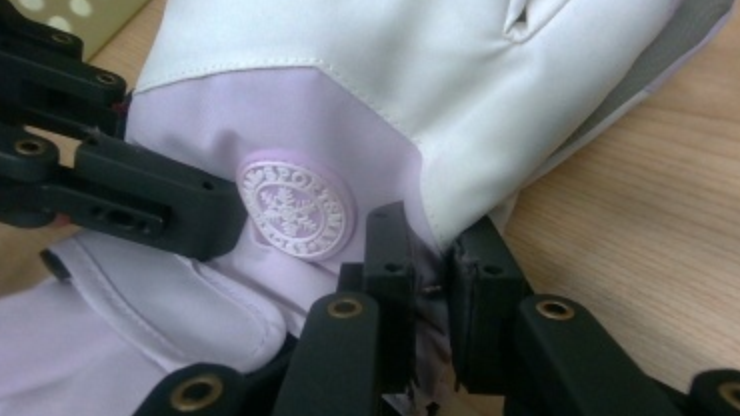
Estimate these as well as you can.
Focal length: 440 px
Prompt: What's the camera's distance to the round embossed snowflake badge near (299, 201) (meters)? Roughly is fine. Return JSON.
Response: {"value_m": 0.09}

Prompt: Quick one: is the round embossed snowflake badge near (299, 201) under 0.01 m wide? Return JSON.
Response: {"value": false}

